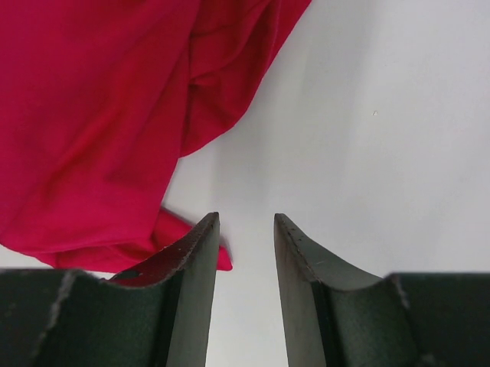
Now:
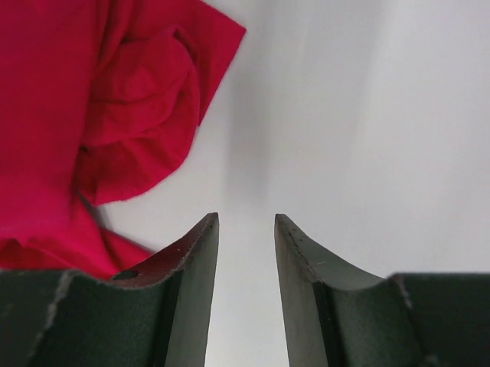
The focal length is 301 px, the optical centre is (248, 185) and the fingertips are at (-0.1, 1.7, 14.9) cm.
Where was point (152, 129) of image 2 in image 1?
[213, 74]
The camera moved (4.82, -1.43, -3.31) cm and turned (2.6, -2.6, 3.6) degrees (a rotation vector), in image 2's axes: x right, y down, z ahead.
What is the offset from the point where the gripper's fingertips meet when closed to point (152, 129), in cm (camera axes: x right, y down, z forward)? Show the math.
In image 1: (213, 74)
Lens distortion: small
Corrected for the turn = (213, 74) rotated by (-2.6, 2.6, -3.6) degrees = (221, 92)
Disparity in x = 221 - 152 = 69 px
Pixels from centre = 221 - 248 = -27 px
Depth = (focal length * move right - pixels from centre * move ahead) / disparity = (301 * 4.82 - (-27) * (-3.31)) / 69 = (1450.82 - 89.37) / 69 = 1361.45 / 69 = 19.7 cm
Right of the camera = (x - centre x) * depth / focal length = (152 - 248) * 19.7 / 301 = -6.3 cm
Down from the camera = (y - centre y) * depth / focal length = (129 - 185) * 19.7 / 301 = -3.7 cm
Offset = (right, down, depth) - fingertips = (-6.3, -3.7, 19.7) - (-0.1, 1.7, 14.9) = (-6.2, -5.4, 4.8) cm
If I closed now, would that point be between the fingertips? no
